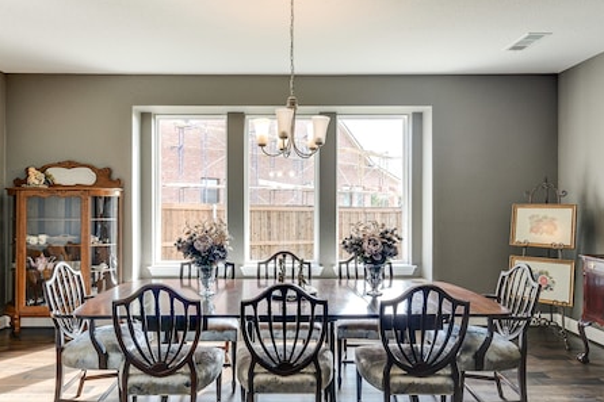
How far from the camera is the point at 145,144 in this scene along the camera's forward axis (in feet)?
18.8

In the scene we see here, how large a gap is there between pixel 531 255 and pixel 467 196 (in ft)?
2.99

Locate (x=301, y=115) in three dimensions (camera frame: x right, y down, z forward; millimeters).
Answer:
(-11, -932, 5739)

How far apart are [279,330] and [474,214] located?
9.33 ft

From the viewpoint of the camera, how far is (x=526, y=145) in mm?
5661

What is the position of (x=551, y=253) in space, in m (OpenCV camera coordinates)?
(2.63, 0.56, 5.57)

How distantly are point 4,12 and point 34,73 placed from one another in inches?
73.0

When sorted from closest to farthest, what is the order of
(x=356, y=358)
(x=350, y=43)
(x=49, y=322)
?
(x=356, y=358), (x=350, y=43), (x=49, y=322)

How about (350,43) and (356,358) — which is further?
(350,43)

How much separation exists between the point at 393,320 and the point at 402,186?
3498 millimetres

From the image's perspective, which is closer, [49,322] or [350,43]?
[350,43]

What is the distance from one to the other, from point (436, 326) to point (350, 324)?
1254 mm

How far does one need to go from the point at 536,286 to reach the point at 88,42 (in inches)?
153

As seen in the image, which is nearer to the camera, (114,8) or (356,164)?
(114,8)

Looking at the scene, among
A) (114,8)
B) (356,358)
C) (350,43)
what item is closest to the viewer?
(356,358)

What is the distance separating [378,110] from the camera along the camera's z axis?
576cm

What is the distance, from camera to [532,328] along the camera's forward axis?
213 inches

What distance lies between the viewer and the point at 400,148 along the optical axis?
598cm

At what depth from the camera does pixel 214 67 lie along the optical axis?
204 inches

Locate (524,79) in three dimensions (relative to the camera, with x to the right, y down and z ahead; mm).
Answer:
(2355, -1287, 5653)

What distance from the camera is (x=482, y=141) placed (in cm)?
564

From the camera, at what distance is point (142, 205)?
5.70 m

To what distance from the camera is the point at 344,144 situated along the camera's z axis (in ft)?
19.3
